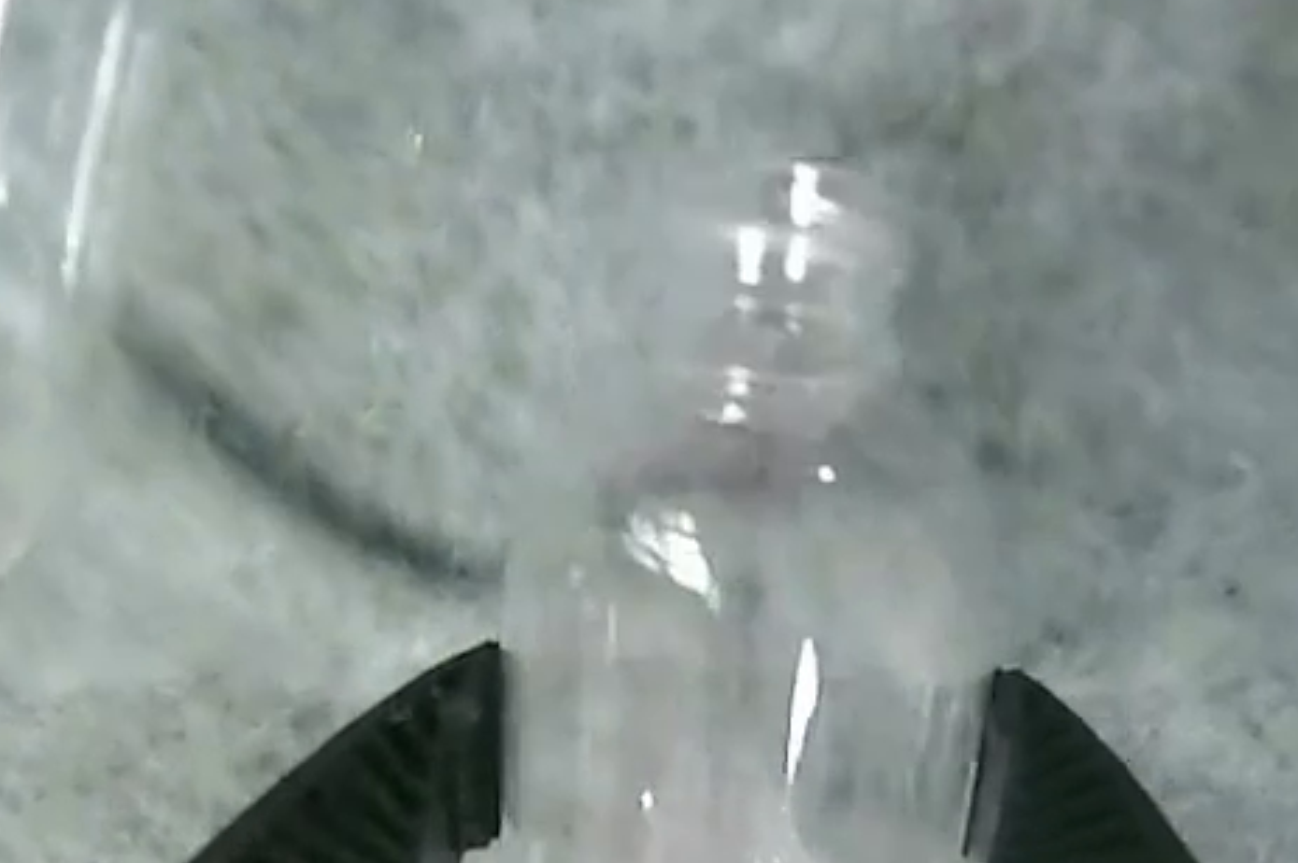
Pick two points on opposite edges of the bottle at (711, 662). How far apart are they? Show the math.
Real span ≈ 5.0 cm
Endpoints: (514, 665), (985, 660)
Span in pixels = √((985 − 514)² + (665 − 660)²) = 471 px
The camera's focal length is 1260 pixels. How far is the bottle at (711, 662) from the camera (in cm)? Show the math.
Depth = focal length × real span / span in pixels = 1260 × 5.0 / 471 = 13.4 cm
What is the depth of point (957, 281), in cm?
11.7
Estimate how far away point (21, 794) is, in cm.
15.3
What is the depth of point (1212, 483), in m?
0.125
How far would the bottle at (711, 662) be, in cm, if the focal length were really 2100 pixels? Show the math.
Depth = focal length × real span / span in pixels = 2100 × 5.0 / 471 = 22.3 cm
